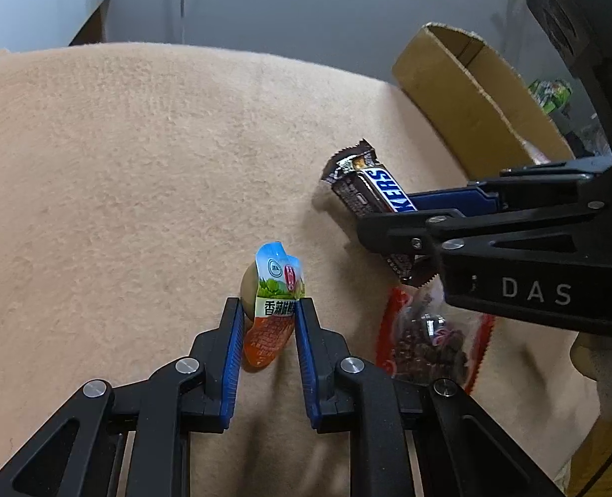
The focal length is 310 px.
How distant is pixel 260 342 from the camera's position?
111mm

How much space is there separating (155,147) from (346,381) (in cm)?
14.0

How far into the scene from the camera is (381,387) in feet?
0.239

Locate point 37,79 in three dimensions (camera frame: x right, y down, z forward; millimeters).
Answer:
(-178, -112, 122)

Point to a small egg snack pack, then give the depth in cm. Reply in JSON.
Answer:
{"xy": [276, 291], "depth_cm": 10.6}

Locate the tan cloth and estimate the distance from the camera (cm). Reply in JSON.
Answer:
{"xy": [101, 196], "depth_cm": 12.2}

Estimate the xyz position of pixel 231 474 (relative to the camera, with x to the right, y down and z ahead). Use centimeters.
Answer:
(-2.9, 9.9, 10.3)

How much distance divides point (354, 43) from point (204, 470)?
2.412 feet

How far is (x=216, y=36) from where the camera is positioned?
0.511m

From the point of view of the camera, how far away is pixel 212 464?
4.04 inches

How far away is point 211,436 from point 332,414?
7.0 cm

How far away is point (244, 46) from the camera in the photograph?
1.797ft

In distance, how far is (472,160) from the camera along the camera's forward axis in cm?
21.7

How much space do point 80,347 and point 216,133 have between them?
0.130 m

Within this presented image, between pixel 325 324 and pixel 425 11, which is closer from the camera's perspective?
pixel 325 324

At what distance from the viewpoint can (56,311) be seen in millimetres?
98

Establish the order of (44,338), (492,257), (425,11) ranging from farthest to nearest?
(425,11) > (44,338) > (492,257)

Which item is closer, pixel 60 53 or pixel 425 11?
pixel 60 53

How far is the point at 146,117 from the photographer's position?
0.144m
